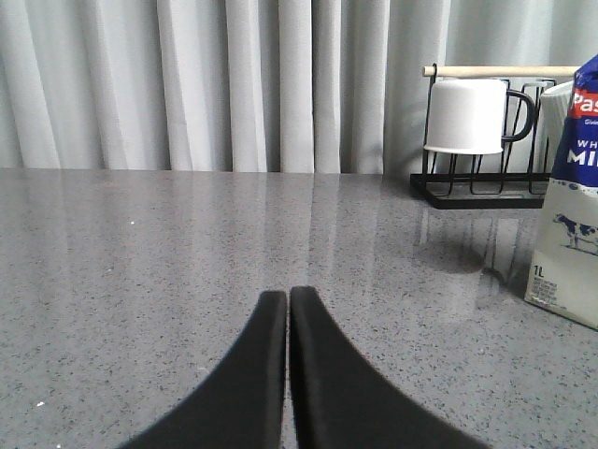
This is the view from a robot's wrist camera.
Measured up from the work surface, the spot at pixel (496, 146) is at 8.4cm.
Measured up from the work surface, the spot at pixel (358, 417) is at 15.0cm.
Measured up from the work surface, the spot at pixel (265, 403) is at 14.9cm.
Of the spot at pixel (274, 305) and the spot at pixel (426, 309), the spot at pixel (274, 305) is higher.
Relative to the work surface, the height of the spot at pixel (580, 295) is 2.3cm.
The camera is 19.9cm above the work surface.
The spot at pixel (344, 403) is 15.0cm above the work surface.
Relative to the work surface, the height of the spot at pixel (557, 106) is 12.9cm.
